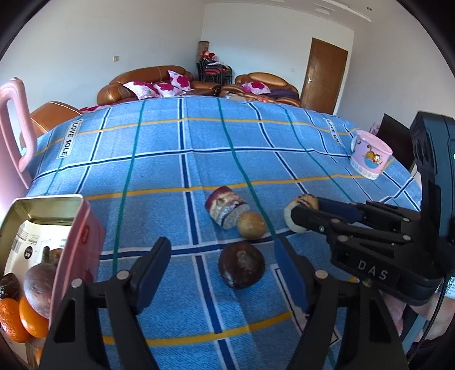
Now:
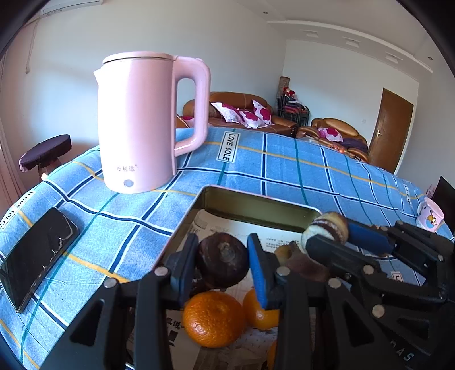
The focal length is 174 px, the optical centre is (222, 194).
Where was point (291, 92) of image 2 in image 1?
[211, 55]
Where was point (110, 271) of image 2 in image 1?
out of view
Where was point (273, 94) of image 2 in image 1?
[192, 60]
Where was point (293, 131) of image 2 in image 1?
[215, 92]
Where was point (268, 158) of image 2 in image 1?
[103, 136]
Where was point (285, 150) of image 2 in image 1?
[127, 118]
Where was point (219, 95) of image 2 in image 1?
[131, 74]
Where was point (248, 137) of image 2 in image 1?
[89, 120]
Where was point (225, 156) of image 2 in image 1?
[64, 151]
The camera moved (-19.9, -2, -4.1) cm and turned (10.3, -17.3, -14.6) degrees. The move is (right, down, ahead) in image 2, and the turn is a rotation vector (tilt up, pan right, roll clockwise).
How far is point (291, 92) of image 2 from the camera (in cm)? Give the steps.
Match in image 1: (211, 55)
Lens distortion: too large to triangulate
Estimated depth ≈ 336.5 cm
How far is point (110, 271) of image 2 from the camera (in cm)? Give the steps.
Match in image 1: out of view, so can't triangulate
Estimated depth ≈ 13.5 cm
